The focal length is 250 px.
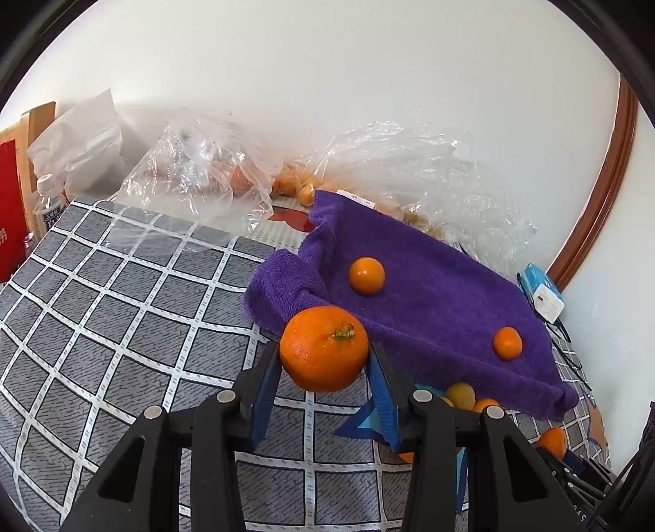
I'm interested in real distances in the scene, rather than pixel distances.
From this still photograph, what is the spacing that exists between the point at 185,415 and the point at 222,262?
155 millimetres

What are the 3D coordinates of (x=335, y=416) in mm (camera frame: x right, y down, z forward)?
(8, 82, 141)

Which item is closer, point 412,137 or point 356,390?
point 356,390

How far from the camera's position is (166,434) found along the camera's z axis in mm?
55

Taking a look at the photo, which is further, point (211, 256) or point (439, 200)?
point (439, 200)

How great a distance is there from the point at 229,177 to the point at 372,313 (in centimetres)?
20.4

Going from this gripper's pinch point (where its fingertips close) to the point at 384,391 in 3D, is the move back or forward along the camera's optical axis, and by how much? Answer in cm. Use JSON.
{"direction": "back", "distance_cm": 5.0}

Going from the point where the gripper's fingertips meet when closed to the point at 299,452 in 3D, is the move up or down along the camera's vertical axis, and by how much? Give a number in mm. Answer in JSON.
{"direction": "down", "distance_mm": 58}

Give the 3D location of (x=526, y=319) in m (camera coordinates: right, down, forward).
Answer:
(0.300, 0.052, 0.281)

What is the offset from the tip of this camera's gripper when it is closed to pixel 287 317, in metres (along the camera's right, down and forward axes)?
(-0.023, -0.013, 0.033)

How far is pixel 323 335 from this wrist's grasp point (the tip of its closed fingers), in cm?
3.2

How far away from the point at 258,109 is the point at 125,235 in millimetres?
310

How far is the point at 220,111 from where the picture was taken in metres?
0.339

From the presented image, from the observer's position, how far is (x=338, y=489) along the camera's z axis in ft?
0.341

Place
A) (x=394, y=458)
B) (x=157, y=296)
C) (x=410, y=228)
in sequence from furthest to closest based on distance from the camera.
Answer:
(x=410, y=228), (x=157, y=296), (x=394, y=458)

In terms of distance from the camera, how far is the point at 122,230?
0.176m

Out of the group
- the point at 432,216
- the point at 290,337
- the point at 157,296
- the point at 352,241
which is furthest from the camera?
the point at 432,216

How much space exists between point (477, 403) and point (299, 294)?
16.3 cm

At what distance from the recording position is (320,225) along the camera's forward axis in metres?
0.211

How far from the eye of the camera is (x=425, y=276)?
29.8 centimetres

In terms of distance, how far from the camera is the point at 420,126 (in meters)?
0.350

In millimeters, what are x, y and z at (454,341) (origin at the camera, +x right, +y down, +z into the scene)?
(131, 57, 224)

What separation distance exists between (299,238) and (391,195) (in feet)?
0.585

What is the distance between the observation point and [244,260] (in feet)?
0.692

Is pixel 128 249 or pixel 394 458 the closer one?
pixel 394 458

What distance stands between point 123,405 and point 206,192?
212 mm

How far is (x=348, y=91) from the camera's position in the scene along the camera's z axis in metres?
0.322
